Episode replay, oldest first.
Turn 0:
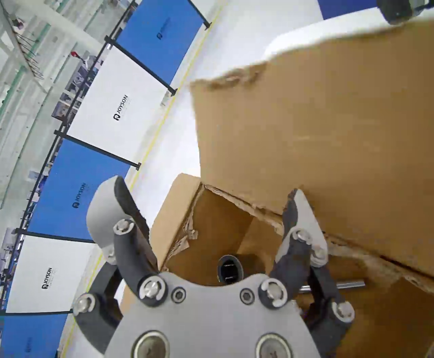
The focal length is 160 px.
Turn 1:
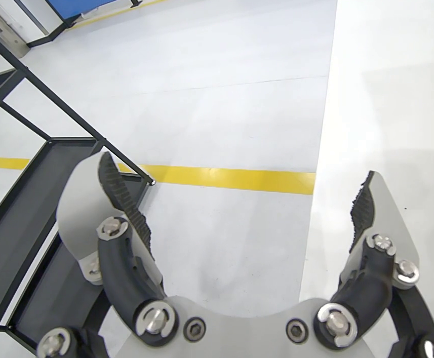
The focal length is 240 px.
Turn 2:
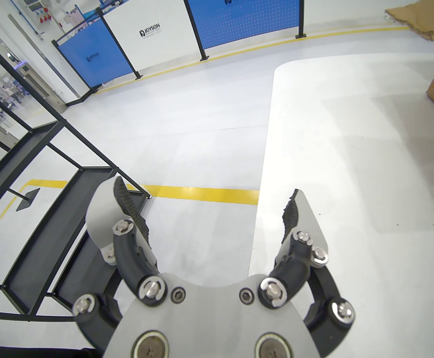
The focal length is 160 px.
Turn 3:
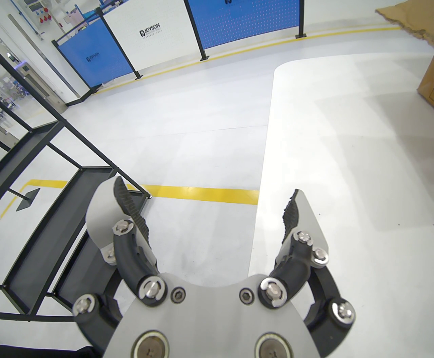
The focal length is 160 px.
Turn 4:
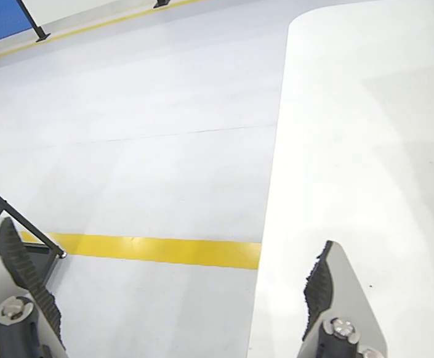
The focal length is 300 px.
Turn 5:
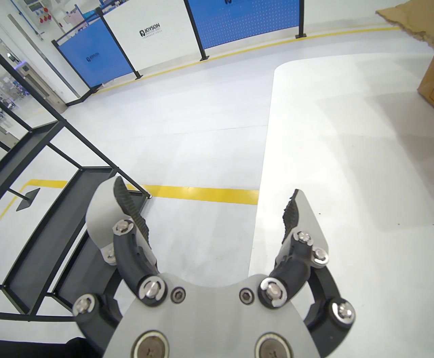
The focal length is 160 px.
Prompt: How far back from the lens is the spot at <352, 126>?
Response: 0.22 m

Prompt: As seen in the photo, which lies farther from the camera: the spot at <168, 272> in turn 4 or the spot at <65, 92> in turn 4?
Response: The spot at <65, 92> in turn 4

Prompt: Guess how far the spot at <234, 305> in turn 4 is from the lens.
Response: 0.86 m

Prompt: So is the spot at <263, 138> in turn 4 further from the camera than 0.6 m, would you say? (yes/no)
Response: Yes

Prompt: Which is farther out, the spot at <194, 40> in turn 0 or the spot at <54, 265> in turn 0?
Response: The spot at <194, 40> in turn 0

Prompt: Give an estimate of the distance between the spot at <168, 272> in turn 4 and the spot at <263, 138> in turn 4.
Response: 0.69 m

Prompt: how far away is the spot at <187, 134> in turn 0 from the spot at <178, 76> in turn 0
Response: 1.39 m

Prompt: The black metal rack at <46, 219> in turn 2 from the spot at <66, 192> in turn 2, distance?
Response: 0.17 m

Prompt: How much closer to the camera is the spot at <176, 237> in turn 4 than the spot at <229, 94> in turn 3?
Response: 0.61 m

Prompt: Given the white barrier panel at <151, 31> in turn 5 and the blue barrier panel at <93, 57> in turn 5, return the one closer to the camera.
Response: The white barrier panel

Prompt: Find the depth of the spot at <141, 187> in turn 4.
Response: 1.26 m

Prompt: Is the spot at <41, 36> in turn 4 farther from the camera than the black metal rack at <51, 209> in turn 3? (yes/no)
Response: Yes

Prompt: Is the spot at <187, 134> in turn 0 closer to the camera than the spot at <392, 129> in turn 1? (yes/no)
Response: No

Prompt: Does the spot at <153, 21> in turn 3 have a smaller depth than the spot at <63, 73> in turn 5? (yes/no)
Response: Yes

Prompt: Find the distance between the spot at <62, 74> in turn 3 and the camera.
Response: 3.05 m

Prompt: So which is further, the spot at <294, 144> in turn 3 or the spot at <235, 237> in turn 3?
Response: The spot at <235, 237> in turn 3

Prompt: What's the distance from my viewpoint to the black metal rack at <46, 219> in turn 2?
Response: 0.84 m

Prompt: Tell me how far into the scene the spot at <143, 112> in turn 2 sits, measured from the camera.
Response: 2.04 m

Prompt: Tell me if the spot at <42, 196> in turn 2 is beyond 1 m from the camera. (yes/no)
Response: Yes

